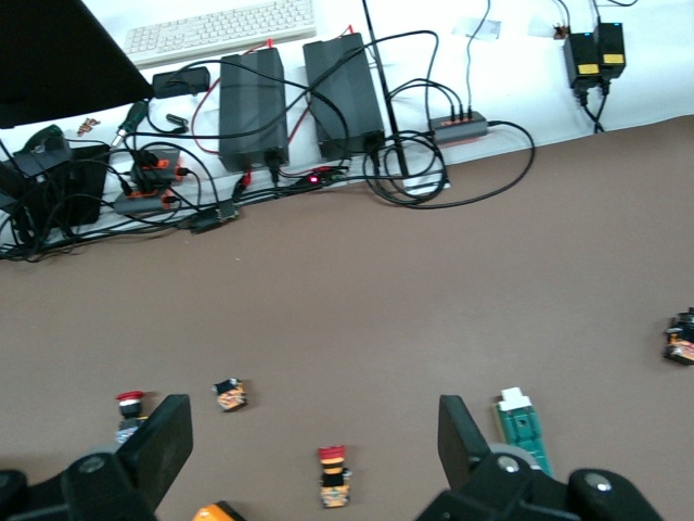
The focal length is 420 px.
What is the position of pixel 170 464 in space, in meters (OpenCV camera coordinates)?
(-0.057, 0.063, 0.132)

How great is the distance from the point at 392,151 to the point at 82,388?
65.3cm

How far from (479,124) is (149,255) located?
2.066 ft

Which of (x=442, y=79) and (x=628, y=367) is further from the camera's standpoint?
(x=442, y=79)

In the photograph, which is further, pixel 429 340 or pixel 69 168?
pixel 69 168

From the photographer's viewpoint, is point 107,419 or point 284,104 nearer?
point 107,419

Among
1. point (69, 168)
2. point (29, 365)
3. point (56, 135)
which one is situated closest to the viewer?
point (29, 365)

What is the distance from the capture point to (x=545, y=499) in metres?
0.100

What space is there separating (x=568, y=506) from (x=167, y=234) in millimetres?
769

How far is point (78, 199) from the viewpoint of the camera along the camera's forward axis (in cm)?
77.5

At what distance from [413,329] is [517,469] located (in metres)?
0.550

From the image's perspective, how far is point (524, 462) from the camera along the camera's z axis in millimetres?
106

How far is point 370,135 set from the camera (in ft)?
2.382

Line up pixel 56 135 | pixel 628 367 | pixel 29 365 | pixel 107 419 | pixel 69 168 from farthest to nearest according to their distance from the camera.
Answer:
pixel 56 135 > pixel 69 168 > pixel 29 365 > pixel 107 419 > pixel 628 367

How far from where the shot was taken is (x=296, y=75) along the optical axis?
854 mm

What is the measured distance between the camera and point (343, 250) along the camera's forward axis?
27.82 inches

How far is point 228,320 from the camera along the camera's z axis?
68.6 cm

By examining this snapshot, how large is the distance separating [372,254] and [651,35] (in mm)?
695

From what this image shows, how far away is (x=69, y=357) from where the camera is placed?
0.696 metres

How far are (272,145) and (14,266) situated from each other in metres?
0.531

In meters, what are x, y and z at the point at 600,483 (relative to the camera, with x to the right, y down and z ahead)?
(0.057, 0.050, 0.096)

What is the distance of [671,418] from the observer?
564 mm

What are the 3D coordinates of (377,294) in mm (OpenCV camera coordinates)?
(44, 47, 673)
